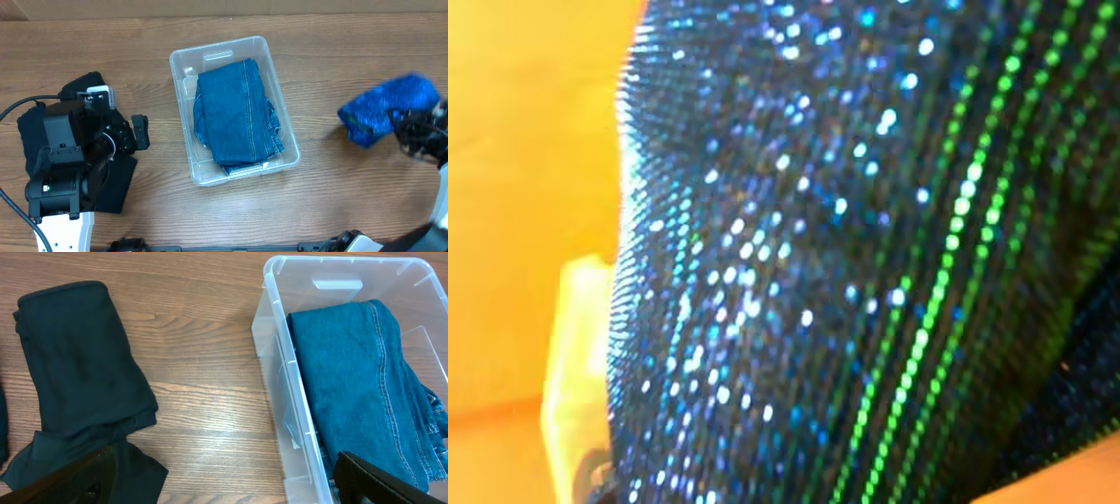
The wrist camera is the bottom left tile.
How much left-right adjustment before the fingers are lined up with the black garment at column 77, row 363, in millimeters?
Left: 197 mm.
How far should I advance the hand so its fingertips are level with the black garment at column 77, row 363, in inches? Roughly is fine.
8 in.
